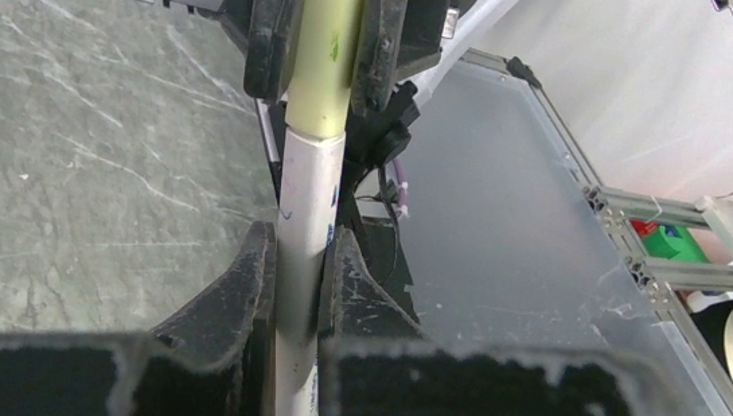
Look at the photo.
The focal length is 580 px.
Query: I'm trying to figure out if point (627,105) or point (293,16) is closer to the camera. Which?
Result: Looks like point (293,16).
Query: Judge whether point (456,313) lies more than 400 mm away from the camera. Write 1 for yes and 0 for no.
Result: 1
Query: how far away is point (310,310) from the camera in this shot
Result: Maybe 120 mm.
Query: Would you say point (31,23) lies more than 300 mm from where the camera is? Write 1 for yes and 0 for no.
Result: 1
Query: Give an estimate of the distance between point (310,310) and point (293,16).
Result: Best guess: 58 mm.
Query: Compute the depth of point (16,322) in camera coordinates.
Result: I'd say 361 mm.
Query: Find out if point (631,164) is farther than 3000 mm from the camera
Write 1 for yes and 0 for no.
Result: 0
Query: How far is point (631,164) located from point (16,322)?
Result: 1905 mm or so.
